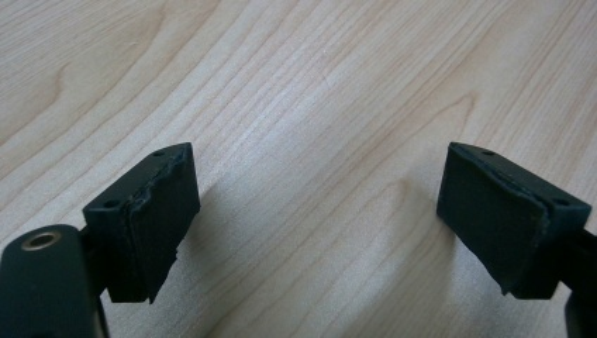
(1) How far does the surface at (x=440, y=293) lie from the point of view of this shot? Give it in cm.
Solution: 9.2 cm
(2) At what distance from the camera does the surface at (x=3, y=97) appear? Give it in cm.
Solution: 11.8 cm
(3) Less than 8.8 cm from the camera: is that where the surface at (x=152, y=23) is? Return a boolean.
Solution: False
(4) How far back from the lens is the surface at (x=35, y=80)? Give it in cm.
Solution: 12.2 cm
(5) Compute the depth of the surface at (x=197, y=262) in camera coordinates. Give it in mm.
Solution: 95 mm
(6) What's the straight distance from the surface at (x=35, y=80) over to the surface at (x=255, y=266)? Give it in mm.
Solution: 116 mm
